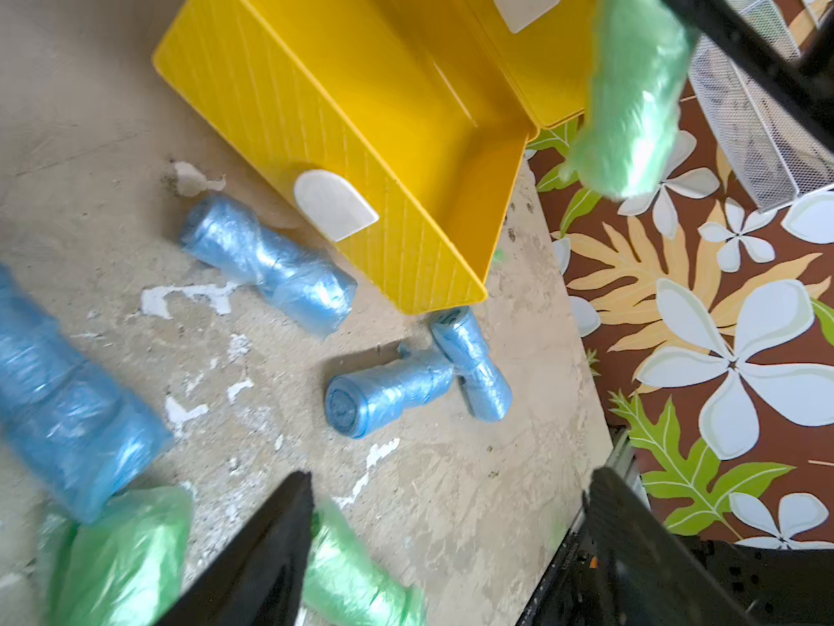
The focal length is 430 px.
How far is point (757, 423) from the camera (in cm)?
62.2
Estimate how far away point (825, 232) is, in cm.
56.7
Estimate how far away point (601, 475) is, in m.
0.09
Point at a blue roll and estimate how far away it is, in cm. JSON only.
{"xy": [293, 274], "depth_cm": 25.8}
